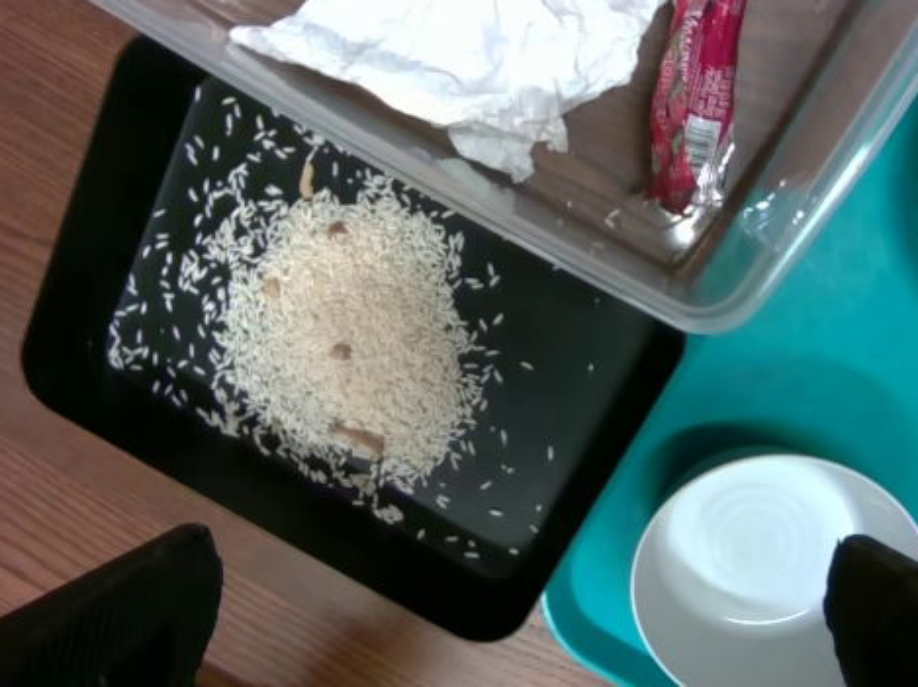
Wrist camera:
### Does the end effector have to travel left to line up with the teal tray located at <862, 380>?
No.

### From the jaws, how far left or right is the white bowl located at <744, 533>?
Roughly 10.3 cm to the right for the white bowl located at <744, 533>.

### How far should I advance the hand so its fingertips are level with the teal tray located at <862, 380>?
Roughly 18.0 cm ahead of the tips.

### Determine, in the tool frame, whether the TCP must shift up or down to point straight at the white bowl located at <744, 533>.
To aim directly at the white bowl located at <744, 533>, the end effector must shift, in its own frame, down.

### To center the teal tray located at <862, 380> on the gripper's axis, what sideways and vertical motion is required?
The sideways and vertical offset from the gripper's axis to the teal tray located at <862, 380> is 15.2 cm to the right and 7.6 cm down.

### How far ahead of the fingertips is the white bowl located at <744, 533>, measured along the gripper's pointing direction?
Roughly 16.0 cm.

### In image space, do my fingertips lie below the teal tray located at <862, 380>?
Yes.

